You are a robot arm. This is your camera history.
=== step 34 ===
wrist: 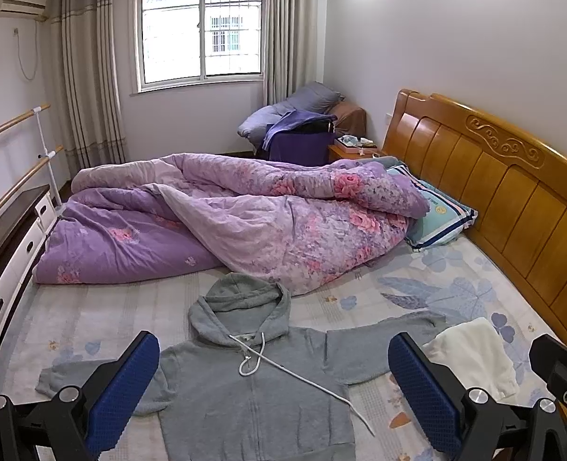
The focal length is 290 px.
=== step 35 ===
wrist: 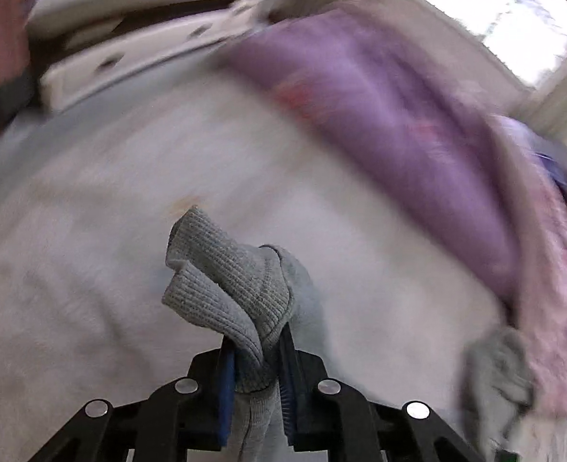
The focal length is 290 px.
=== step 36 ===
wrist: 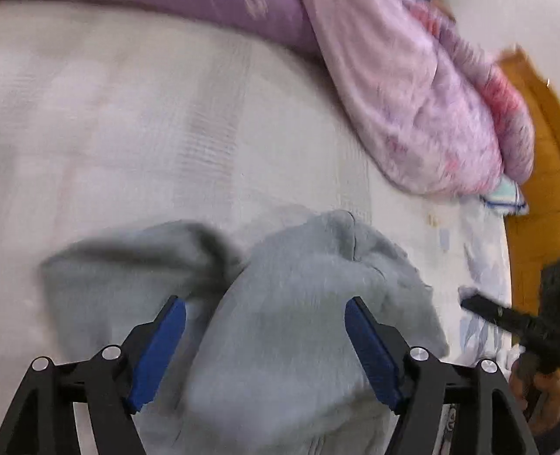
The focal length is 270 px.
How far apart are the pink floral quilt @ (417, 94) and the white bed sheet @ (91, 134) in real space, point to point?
approx. 20.4 inches
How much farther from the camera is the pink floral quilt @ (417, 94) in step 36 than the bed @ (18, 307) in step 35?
8.4 inches
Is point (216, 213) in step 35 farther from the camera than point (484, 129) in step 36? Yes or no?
no
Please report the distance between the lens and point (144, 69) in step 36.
approx. 9.5 inches
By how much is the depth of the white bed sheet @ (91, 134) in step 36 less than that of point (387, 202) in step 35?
13.3 inches
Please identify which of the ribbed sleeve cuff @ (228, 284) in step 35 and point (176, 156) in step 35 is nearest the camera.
the ribbed sleeve cuff @ (228, 284) in step 35
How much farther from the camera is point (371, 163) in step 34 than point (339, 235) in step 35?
29.9 inches
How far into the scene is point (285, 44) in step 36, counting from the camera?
approx. 15.2 inches
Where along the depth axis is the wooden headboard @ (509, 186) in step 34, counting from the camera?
approx. 40.3 inches
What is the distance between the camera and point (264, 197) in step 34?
approx. 46.7 inches
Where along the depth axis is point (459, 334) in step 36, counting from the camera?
approx. 19.0 inches
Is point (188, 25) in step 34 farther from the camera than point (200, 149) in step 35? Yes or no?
yes
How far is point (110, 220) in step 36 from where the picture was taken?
approx. 7.7 inches
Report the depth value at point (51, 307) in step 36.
approx. 5.7 inches
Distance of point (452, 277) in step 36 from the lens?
approx. 20.2 inches
